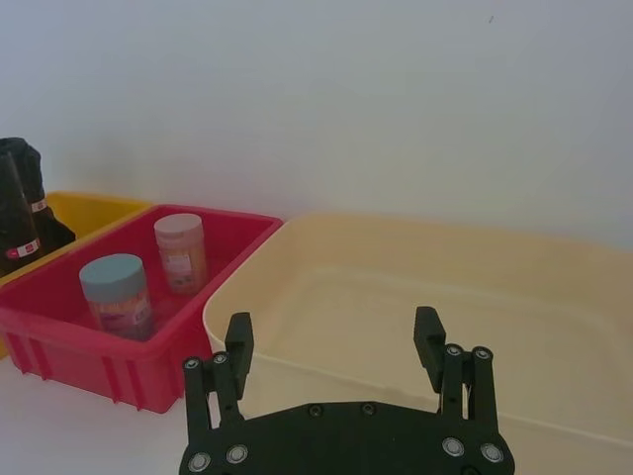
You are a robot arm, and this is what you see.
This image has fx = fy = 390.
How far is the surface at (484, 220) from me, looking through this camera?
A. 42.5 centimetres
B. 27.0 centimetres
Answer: A
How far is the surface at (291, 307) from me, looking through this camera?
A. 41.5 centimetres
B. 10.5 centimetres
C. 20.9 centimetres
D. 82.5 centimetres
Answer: A
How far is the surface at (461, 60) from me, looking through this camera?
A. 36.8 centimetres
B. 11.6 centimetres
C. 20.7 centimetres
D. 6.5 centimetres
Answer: A
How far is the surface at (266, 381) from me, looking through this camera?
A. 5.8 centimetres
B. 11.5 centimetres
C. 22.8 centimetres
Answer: C
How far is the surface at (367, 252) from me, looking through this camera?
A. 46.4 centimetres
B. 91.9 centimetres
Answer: A
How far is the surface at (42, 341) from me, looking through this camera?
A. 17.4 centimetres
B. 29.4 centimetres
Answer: B
